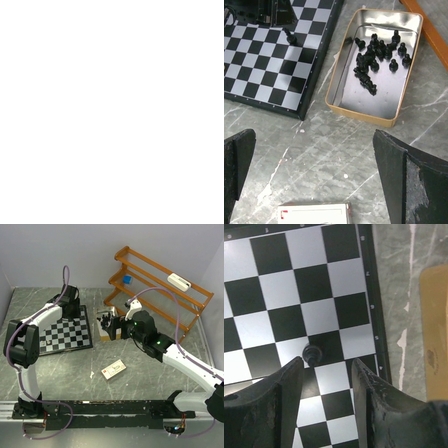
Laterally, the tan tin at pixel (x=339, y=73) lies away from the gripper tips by 38 mm right.
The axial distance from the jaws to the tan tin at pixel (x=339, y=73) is 212 mm.
